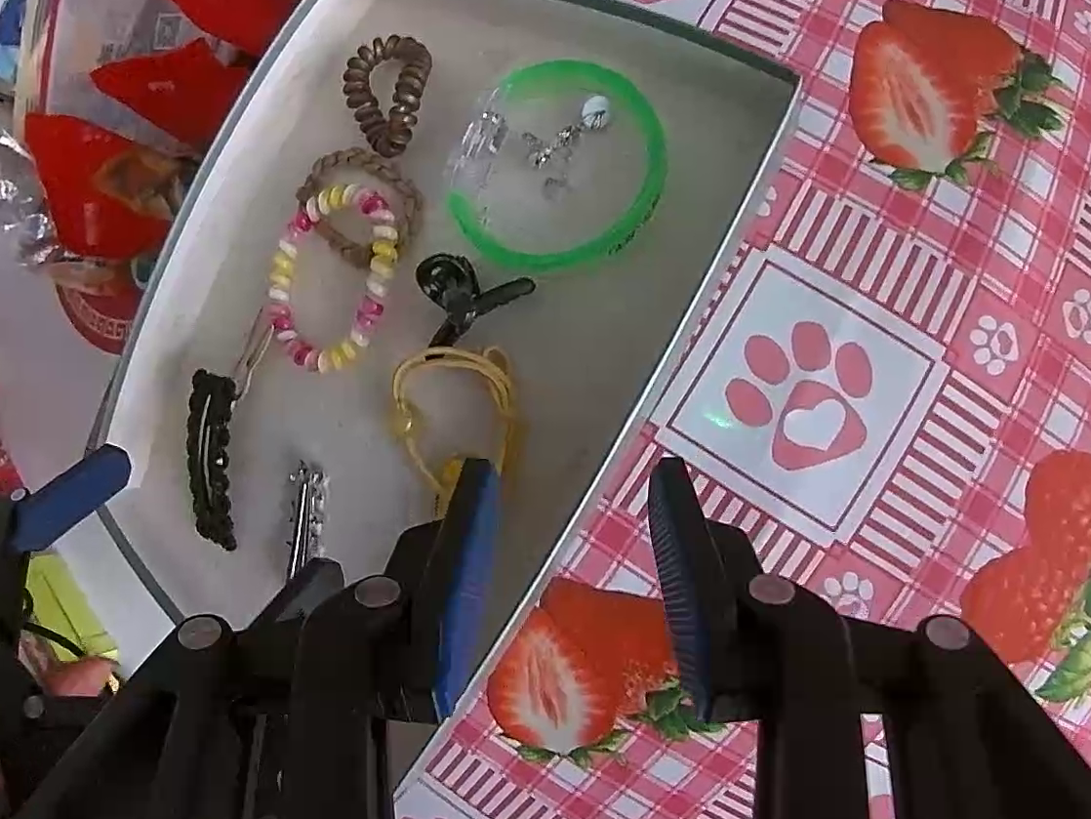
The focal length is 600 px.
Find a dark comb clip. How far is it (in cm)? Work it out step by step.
Location: (447, 280)
Edge pixels: (440, 253), (482, 314)
Apparent size = √((482 - 440)² + (314 - 253)²) = 74 px
Physical size ≈ 2.4 cm
Distance = focal length × physical size / apparent size = 600 × 2.4 / 74 = 19.5 cm
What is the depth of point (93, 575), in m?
0.436
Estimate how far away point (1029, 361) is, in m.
0.155
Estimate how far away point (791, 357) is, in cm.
17.9
